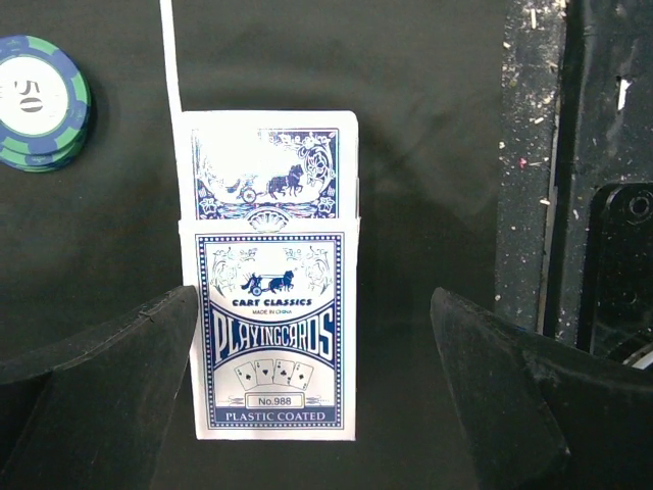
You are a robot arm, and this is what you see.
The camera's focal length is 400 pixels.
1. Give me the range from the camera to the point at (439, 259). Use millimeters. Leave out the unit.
172
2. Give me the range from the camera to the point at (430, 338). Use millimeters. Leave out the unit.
178
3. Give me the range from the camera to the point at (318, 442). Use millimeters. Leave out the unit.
185
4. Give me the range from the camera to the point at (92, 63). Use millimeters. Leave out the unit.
152
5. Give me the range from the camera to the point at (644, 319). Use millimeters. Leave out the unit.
180
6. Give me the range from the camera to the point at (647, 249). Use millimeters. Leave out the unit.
174
